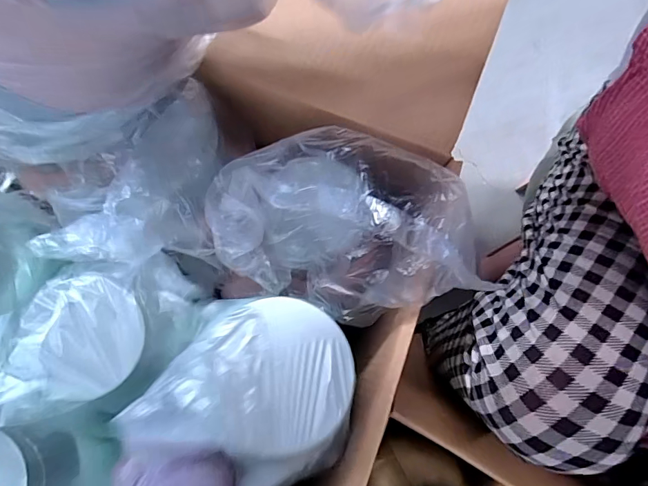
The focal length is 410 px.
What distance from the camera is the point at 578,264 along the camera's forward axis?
1.010 feet

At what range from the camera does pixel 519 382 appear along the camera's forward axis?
27.5cm

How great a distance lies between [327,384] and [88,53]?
0.255 m

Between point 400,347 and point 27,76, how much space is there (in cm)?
32.5

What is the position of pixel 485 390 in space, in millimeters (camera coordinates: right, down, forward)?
(114, 104, 295)

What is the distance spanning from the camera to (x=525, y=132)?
0.894m

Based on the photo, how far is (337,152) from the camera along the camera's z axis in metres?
0.314

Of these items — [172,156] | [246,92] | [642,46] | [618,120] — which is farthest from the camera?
[246,92]

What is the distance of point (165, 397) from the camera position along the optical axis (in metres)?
0.238

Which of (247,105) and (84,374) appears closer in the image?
(84,374)

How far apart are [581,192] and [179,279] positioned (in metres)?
0.370

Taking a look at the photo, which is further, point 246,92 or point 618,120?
point 246,92

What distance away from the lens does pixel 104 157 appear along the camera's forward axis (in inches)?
14.11

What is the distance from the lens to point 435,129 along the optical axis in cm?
38.2

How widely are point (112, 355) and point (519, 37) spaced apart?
1.158 meters

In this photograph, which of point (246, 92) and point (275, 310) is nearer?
point (275, 310)

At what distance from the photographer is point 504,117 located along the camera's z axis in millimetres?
903

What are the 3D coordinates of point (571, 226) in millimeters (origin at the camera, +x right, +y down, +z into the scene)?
(200, -13, 339)

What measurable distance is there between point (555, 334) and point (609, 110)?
14.5cm

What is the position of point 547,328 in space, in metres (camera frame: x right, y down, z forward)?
(0.150, 0.057, 0.281)

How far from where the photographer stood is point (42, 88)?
270 mm

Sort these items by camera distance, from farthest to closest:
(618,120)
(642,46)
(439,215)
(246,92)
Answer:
(246,92) > (439,215) > (618,120) > (642,46)

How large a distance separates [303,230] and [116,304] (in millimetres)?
164
